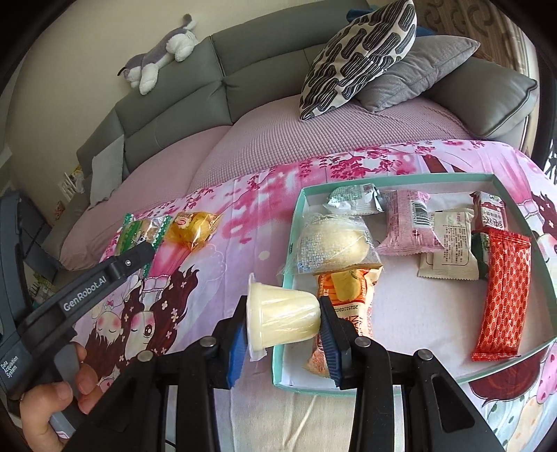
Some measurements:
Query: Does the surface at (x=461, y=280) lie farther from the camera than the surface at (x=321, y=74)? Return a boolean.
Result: False
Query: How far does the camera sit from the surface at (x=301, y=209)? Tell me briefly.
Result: It's roughly 261 millimetres from the lens.
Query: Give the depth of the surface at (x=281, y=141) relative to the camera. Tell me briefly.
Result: Roughly 429 millimetres from the viewpoint.
